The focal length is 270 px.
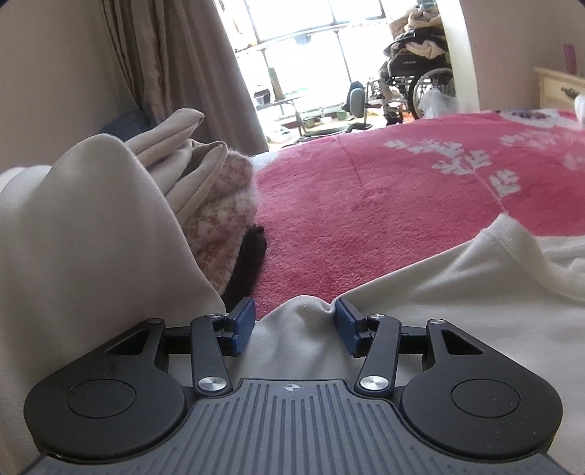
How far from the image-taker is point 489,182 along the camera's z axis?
23.1cm

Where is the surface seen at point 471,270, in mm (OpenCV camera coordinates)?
(110, 19, 145)

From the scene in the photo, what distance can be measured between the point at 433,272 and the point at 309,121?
8.200ft

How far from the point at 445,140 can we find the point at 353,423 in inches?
15.60

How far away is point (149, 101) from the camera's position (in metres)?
1.036

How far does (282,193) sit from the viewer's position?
1.085ft

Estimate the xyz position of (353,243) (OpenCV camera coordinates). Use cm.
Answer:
(4.8, 0.3, 22.1)

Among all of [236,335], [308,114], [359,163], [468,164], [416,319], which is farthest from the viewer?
[308,114]

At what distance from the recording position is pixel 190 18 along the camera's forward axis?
871 millimetres

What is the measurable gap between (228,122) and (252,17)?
1.997 m

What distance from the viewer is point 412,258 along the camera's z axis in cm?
18.7

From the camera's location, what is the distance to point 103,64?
36.85 inches

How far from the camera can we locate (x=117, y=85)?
1027mm

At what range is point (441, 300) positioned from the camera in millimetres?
142

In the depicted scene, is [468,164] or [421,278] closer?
[421,278]

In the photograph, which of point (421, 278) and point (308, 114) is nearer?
point (421, 278)

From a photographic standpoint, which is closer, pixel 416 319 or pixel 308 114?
pixel 416 319

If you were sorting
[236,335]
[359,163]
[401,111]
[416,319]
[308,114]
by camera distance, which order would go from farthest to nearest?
[308,114], [401,111], [359,163], [416,319], [236,335]

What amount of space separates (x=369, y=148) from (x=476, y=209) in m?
0.205

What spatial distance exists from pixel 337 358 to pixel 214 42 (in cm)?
131.5

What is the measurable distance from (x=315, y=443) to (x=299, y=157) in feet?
1.329

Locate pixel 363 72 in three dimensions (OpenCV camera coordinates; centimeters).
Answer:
(69.9, -169.2, 233.1)

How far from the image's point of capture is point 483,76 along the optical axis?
3.151 feet
